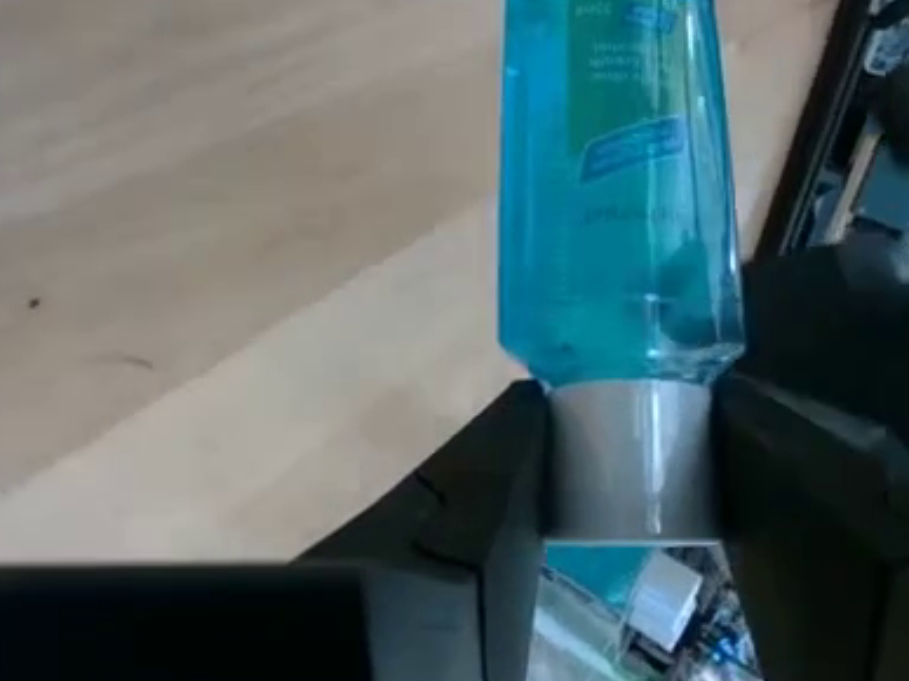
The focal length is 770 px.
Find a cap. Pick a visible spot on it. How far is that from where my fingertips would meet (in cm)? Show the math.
Where the fingertips would meet: at (625, 409), depth ≈ 10.9 cm
Cap: at (630, 468), depth ≈ 9.2 cm
Ahead = object depth - fingertip depth = 9.2 - 10.9 = -1.7 cm
Right of the fingertips ≈ -0.1 cm
Down from the fingertips ≈ 0.4 cm
Straight-line distance = sqrt(ahead^2 + right^2 + down^2) = sqrt((-1.7)^2 + (-0.1)^2 + 0.4^2) = 1.7 cm
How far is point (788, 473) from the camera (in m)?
0.08
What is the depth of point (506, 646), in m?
0.07
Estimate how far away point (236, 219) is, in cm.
14.7
